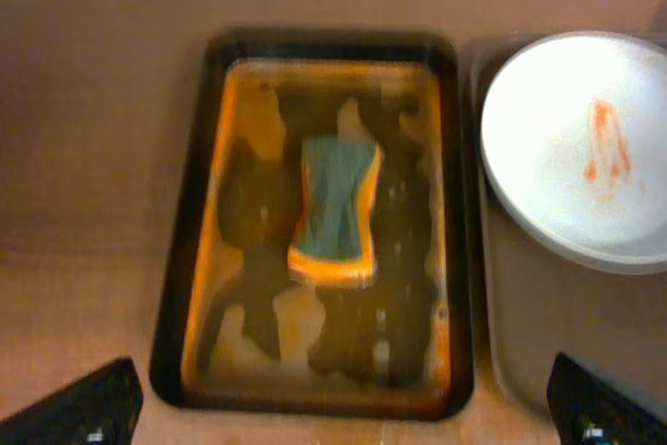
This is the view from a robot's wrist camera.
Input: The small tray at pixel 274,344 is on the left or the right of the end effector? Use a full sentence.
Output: In this image, the small tray at pixel 274,344 sits on the gripper's left.
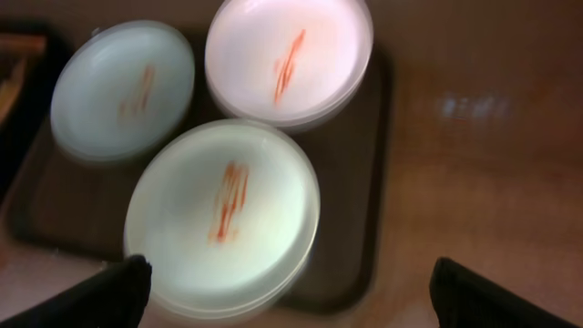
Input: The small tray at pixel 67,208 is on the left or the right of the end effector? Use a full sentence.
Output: In this image, the small tray at pixel 67,208 sits on the gripper's left.
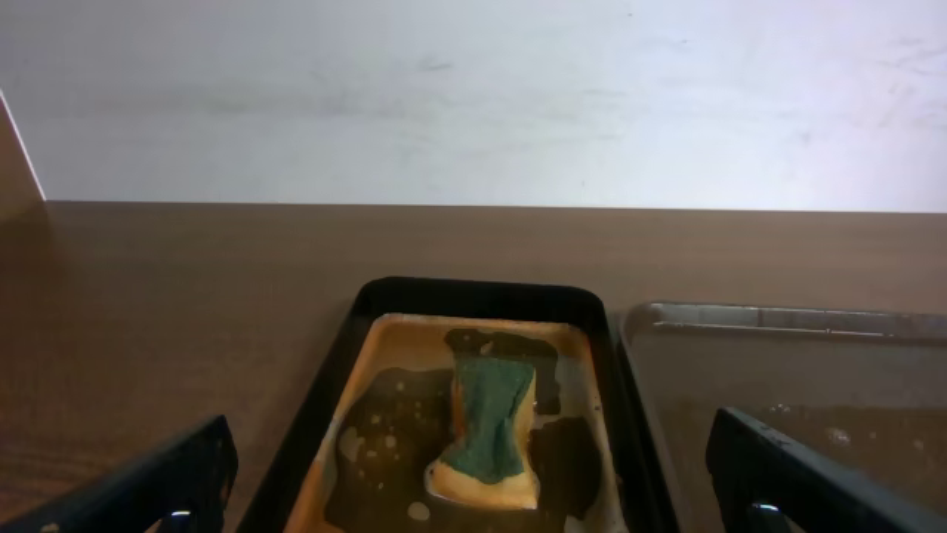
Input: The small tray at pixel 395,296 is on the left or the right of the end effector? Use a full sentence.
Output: In this image, the small tray at pixel 395,296 sits on the gripper's left.
